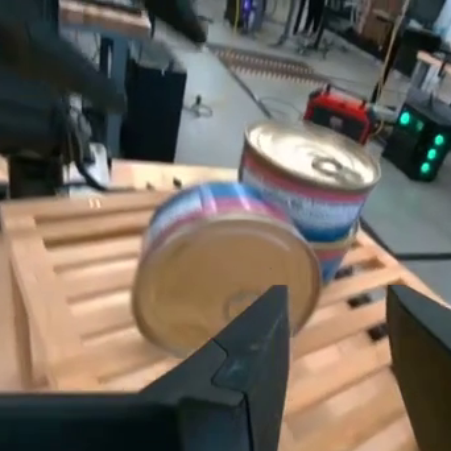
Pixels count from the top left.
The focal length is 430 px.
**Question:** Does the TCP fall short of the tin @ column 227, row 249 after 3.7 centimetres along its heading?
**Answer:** yes

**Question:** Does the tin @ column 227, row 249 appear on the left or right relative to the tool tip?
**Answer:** left

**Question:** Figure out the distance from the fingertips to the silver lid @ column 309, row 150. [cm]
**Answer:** 17.3 centimetres

